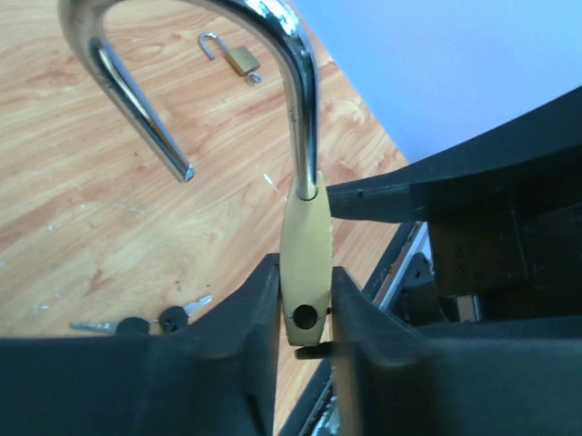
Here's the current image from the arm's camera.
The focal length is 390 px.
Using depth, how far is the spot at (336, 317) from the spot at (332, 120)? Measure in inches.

20.1 inches

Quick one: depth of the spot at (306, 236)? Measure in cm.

12.4 centimeters

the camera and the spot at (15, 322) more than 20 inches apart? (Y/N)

N

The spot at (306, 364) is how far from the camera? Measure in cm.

39.5 centimeters

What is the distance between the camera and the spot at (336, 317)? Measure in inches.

4.0 inches

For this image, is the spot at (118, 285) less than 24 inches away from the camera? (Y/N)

Y

